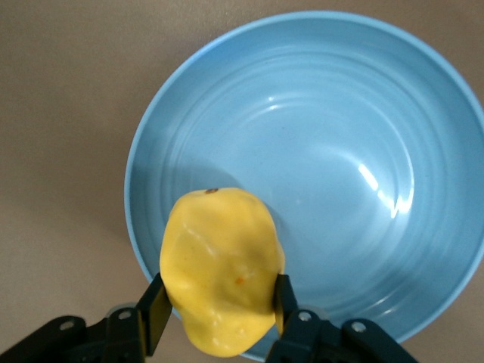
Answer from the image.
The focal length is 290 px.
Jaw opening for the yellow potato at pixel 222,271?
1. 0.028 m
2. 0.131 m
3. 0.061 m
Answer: 3. 0.061 m
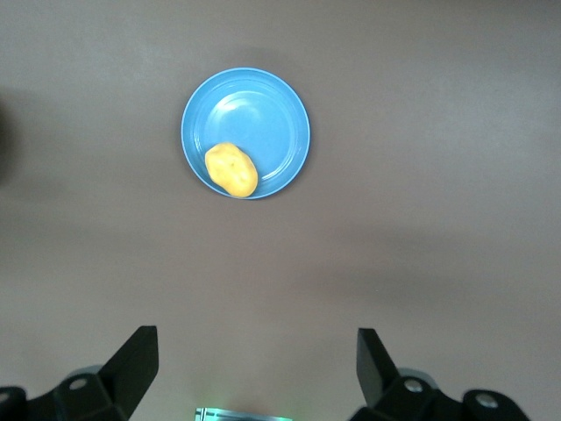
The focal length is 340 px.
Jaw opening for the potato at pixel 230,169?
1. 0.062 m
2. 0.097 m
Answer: 1. 0.062 m
